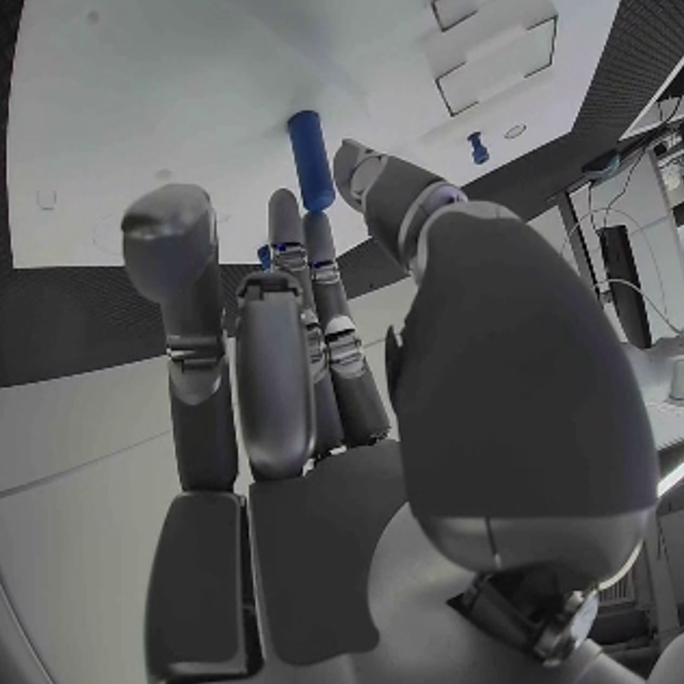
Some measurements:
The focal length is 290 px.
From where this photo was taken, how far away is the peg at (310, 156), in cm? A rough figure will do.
12 cm
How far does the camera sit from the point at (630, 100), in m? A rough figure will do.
0.19 m
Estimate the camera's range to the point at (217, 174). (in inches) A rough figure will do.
6 in
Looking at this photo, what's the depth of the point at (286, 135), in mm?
144 mm
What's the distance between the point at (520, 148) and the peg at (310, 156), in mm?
269 mm
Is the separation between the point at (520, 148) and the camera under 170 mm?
no
